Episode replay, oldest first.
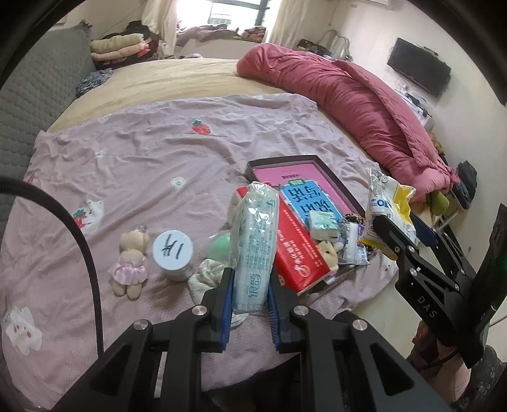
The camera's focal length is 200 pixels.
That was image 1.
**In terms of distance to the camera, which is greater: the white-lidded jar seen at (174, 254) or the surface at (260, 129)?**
the surface at (260, 129)

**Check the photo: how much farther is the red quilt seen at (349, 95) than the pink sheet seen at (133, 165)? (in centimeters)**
28.6cm

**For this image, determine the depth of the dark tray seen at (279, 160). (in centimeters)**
46.9cm

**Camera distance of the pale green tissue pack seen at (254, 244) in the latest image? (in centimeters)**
10.6cm

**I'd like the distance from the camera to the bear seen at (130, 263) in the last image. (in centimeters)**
24.7cm

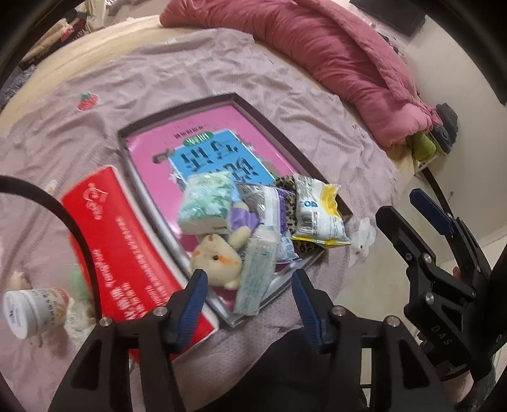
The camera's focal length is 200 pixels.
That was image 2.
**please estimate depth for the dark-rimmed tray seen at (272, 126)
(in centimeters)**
29.6cm

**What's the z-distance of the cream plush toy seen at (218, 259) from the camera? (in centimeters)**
18.2cm

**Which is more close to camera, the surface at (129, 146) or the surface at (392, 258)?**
the surface at (129, 146)

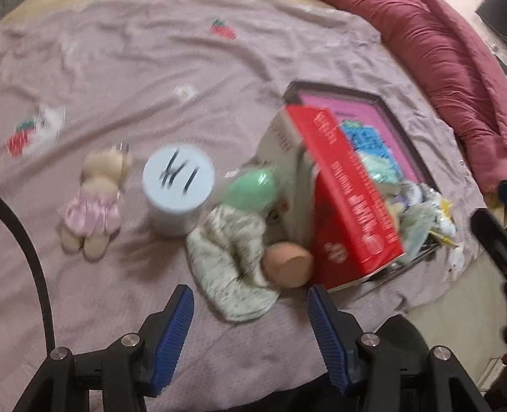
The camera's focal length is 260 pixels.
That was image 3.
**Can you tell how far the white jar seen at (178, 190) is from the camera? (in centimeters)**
16.4cm

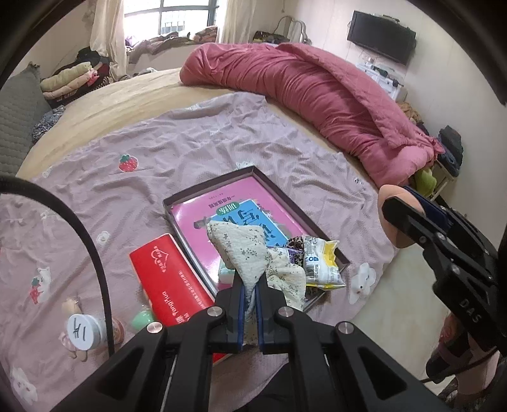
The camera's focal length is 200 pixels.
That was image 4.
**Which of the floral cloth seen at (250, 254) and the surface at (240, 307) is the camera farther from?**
the floral cloth seen at (250, 254)

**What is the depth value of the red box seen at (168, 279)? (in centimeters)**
21.7cm

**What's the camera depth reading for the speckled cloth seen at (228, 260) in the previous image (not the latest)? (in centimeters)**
23.3cm

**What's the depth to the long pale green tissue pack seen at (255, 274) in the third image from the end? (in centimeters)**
15.5cm

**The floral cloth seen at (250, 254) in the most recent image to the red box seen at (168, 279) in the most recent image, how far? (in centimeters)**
15.6cm

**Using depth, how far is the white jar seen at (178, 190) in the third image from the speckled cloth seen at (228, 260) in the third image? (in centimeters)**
9.5cm

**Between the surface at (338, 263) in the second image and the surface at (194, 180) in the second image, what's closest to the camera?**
the surface at (194, 180) in the second image

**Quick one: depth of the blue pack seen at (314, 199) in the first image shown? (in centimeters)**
44.1cm

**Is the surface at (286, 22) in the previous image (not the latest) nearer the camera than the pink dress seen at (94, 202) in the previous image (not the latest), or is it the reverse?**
the pink dress seen at (94, 202) in the previous image (not the latest)

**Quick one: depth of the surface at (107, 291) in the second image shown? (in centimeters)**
10.9cm

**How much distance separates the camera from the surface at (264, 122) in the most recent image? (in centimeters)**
63.6cm

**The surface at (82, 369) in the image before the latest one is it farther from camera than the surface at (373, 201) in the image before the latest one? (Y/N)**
N

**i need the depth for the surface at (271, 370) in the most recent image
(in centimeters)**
23.3cm

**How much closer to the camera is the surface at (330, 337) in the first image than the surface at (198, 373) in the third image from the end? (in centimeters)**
10.8cm

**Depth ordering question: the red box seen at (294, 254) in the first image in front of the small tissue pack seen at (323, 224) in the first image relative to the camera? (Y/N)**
Y

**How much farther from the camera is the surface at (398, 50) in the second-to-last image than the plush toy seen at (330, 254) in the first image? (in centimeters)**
40.4cm

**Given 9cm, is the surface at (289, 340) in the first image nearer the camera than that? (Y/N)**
Y

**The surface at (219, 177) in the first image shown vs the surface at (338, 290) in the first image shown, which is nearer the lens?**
the surface at (338, 290) in the first image shown

